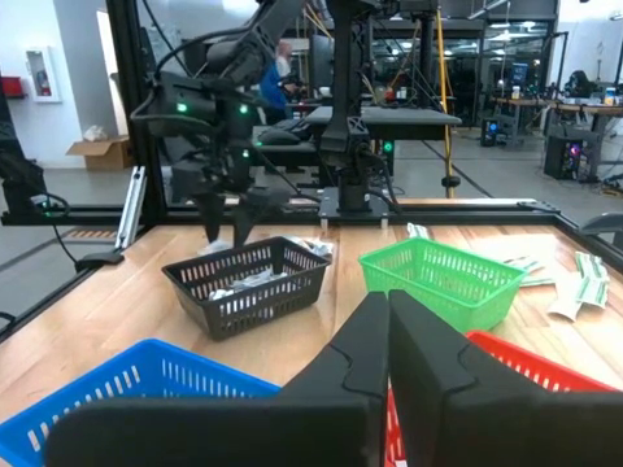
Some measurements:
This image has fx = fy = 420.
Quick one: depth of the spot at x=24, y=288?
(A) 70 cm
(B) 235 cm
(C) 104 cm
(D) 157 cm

(B) 235 cm

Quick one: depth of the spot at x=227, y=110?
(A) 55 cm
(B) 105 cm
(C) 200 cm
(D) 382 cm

(A) 55 cm

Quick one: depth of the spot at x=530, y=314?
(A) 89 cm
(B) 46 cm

(B) 46 cm

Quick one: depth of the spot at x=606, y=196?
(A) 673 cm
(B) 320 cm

(B) 320 cm

